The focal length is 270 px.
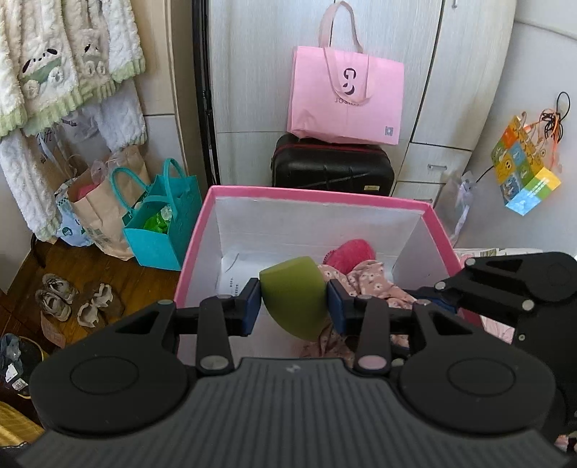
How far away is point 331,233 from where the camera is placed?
264 millimetres

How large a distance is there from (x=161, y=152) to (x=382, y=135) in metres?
0.861

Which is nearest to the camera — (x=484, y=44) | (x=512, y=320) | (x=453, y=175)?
(x=512, y=320)

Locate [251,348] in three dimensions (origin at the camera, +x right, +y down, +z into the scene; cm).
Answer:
(-3.8, 11.9, 23.2)

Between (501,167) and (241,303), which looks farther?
(501,167)

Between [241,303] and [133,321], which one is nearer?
[133,321]

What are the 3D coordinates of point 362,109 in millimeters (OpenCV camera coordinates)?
(198, -317, 691)

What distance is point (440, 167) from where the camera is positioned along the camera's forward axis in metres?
1.016

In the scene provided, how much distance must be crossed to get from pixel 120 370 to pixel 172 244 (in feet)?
2.517

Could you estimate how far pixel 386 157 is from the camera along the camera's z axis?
0.786m

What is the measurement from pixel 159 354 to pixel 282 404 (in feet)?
0.118

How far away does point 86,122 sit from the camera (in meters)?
0.804

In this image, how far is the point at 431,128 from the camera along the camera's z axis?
0.882 m

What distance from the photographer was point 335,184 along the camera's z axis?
75.2 centimetres

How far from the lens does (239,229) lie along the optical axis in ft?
0.849

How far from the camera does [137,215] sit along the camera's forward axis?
0.777 m

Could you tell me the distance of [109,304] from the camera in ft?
2.834

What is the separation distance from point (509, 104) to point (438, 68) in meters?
0.343

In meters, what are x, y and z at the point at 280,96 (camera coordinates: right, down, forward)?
(-0.035, -0.397, 0.783)

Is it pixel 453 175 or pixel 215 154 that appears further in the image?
pixel 453 175

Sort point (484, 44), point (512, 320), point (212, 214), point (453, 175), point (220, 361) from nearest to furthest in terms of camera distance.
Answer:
1. point (220, 361)
2. point (512, 320)
3. point (212, 214)
4. point (484, 44)
5. point (453, 175)

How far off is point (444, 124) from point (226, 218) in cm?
97.5

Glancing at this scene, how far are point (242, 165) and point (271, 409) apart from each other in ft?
3.149
